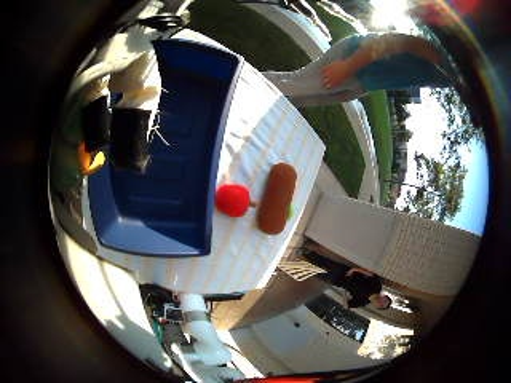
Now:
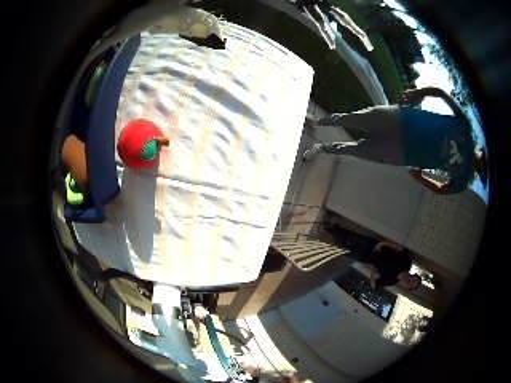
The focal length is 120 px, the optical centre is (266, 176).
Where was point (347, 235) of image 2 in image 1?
[322, 261]
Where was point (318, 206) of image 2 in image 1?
[299, 234]
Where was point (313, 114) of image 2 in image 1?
hidden
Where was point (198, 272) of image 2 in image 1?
[232, 280]
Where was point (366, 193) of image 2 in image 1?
[342, 226]
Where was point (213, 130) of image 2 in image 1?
hidden
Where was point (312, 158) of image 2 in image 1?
hidden
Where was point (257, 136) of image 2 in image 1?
hidden
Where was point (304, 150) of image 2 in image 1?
hidden
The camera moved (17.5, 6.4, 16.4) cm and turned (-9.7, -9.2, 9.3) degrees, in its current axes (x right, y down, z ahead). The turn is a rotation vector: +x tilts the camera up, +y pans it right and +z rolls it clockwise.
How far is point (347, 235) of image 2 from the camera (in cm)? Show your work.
Match in image 1: (322, 261)
Lens distortion: too large to triangulate
Depth by eye ≈ 135.3 cm
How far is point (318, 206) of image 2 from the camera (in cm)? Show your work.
Match in image 1: (299, 234)
Lens distortion: small
Corrected for the turn = (299, 234) rotated by (9.7, 9.2, -9.3) degrees = (326, 206)
Shift in x = 326 − 318 = 8 px, too small to triangulate
Depth by eye ≈ 156.6 cm
